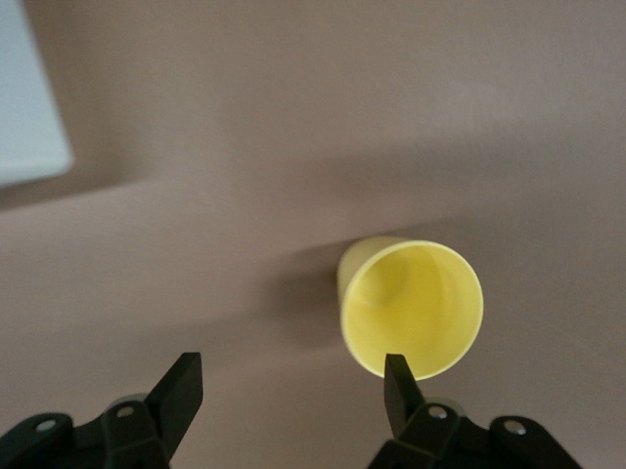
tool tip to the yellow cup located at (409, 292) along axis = 107 millimeters
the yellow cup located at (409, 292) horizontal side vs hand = right
